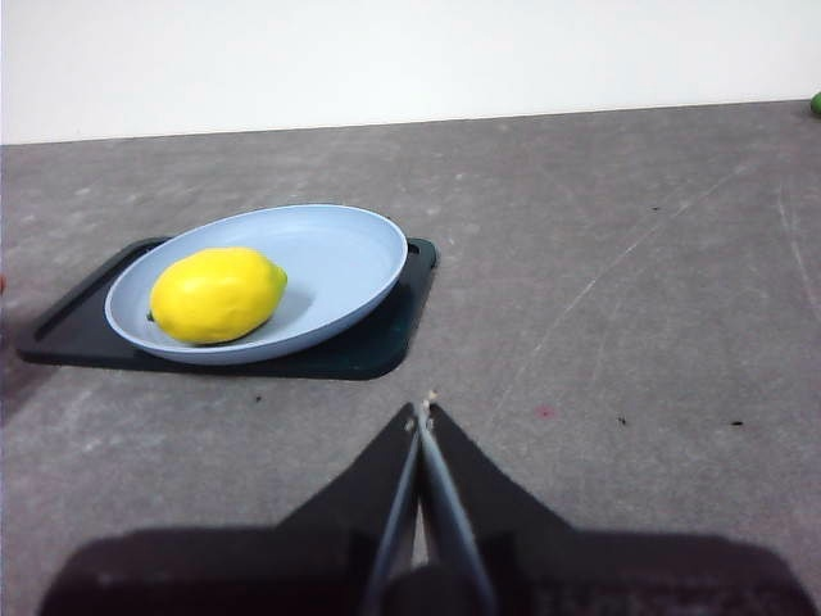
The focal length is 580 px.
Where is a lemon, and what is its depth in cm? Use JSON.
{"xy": [218, 294], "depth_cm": 33.1}
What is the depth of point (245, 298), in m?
0.337
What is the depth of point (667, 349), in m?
0.329
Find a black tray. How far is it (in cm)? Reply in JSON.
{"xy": [72, 334], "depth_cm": 39.7}
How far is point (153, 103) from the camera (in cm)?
80.0
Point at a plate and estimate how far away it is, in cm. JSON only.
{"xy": [340, 253], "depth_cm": 43.7}
